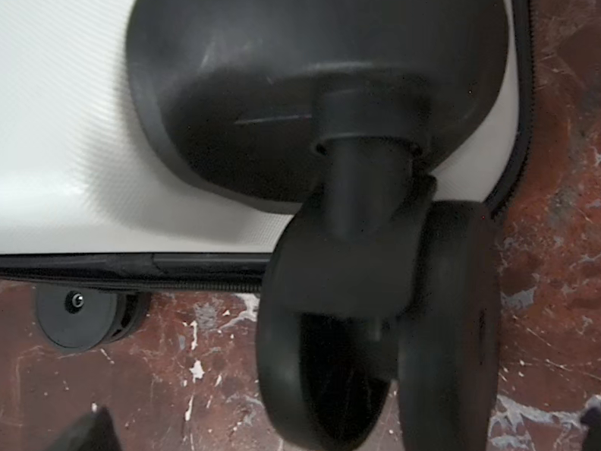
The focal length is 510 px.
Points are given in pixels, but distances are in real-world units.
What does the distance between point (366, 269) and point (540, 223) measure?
211 mm

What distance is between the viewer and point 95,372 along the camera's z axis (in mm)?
383

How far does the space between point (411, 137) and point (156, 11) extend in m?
0.061

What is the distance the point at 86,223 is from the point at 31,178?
0.015 meters

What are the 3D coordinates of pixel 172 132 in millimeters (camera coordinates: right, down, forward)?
(-28, -20, 116)

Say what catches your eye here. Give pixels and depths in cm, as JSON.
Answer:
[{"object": "caster wheel", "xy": [449, 341], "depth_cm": 9.6}]

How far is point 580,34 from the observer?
0.880ft

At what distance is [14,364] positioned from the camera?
413 millimetres

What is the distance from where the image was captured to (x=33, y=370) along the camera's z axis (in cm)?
40.5

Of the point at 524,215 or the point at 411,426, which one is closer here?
the point at 411,426

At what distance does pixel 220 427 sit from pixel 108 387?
0.293ft

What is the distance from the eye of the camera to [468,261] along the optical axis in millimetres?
102

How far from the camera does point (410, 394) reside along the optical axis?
99 mm

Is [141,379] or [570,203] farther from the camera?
[141,379]

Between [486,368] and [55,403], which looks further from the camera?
[55,403]

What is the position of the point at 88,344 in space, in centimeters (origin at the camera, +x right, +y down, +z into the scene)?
(-12.6, 6.4, 33.4)

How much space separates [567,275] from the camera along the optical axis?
26.7 cm

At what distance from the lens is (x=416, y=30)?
94mm
